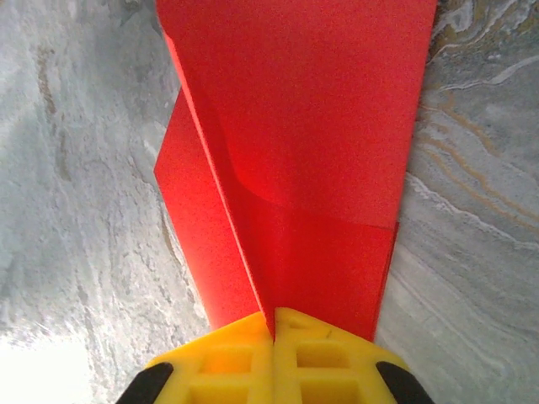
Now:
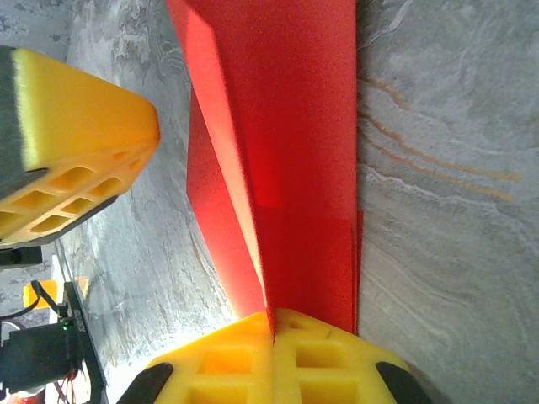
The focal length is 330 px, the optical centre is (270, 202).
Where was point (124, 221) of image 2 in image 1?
[36, 175]
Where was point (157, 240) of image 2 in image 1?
[98, 209]
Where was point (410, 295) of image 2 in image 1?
[467, 323]
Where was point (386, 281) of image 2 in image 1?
[441, 307]
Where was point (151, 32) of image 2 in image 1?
out of view
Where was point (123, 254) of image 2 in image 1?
[21, 215]
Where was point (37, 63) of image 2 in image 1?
out of view
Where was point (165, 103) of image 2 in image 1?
[157, 57]
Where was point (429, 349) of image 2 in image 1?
[479, 377]
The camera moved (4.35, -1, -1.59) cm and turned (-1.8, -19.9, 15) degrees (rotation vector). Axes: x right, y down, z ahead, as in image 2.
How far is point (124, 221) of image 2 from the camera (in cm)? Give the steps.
Match in image 1: (36, 175)
Lens distortion: small
Corrected for the turn = (36, 175) rotated by (1.8, 19.9, -15) degrees = (177, 208)
Disparity in x = 177 - 124 = 53 px
Pixels from centre = 177 - 270 = -93 px
Depth = (focal length * move right - pixels from centre * move ahead) / disparity = (330 * 4.35 - (-93) * (-1.59)) / 53 = (1435.5 - 147.87) / 53 = 1287.63 / 53 = 24.3 cm
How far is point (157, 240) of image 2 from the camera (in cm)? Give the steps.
Match in image 1: (98, 209)
Lens distortion: small
Corrected for the turn = (98, 209) rotated by (1.8, 19.9, -15) degrees = (230, 224)
Disparity in x = 230 - 157 = 73 px
Pixels from centre = 230 - 270 = -40 px
Depth = (focal length * move right - pixels from centre * move ahead) / disparity = (330 * 4.35 - (-40) * (-1.59)) / 73 = (1435.5 - 63.6) / 73 = 1371.9 / 73 = 18.8 cm
